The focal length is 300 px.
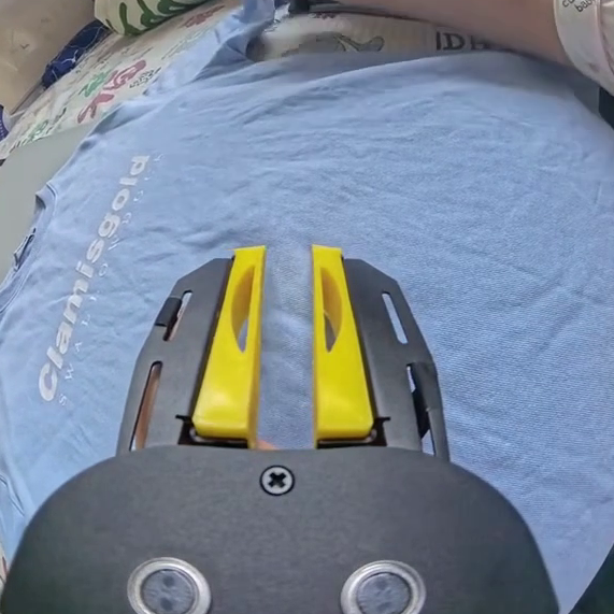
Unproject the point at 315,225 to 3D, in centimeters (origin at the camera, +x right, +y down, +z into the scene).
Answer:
(0.6, -5.5, 19.9)

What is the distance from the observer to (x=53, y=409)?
0.714ft

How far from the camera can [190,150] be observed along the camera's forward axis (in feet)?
0.86

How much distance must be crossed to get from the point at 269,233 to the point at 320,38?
0.32 meters

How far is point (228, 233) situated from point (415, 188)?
139mm

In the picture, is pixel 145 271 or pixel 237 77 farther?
pixel 237 77

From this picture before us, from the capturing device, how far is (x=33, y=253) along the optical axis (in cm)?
30.6

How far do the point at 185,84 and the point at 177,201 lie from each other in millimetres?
243

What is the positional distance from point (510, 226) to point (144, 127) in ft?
1.36

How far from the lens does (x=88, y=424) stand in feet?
0.67

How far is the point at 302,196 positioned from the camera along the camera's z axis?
0.686ft

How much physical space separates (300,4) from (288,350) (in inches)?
20.41

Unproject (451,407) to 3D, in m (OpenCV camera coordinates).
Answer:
(0.074, 0.054, 0.147)

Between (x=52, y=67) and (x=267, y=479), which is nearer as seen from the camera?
(x=267, y=479)

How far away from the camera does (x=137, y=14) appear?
23.30 inches

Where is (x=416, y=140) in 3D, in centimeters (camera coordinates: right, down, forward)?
(8.6, -12.3, 19.9)

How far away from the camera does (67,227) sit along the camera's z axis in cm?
29.3

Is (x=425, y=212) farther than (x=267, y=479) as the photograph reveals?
Yes

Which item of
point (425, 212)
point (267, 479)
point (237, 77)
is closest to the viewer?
point (267, 479)

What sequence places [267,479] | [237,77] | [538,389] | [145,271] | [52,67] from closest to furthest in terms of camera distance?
[267,479]
[538,389]
[145,271]
[237,77]
[52,67]

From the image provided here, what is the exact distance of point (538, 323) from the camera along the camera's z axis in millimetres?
144

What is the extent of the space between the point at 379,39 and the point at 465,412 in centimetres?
40.2

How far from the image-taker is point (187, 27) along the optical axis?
0.50 m
